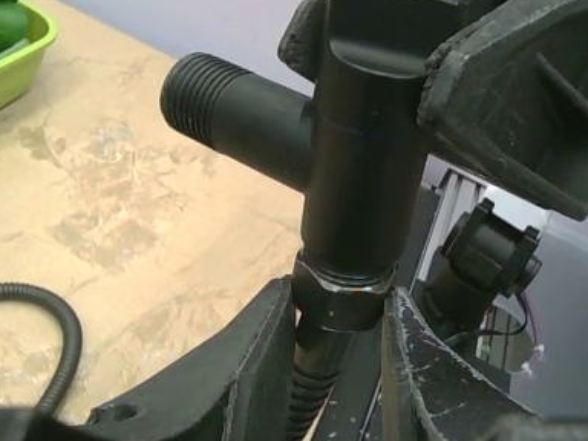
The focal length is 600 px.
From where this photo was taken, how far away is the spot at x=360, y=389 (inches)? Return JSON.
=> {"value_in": 21.4}
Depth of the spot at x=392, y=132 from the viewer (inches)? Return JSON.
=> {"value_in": 4.2}
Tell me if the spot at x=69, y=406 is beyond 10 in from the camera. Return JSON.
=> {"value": true}
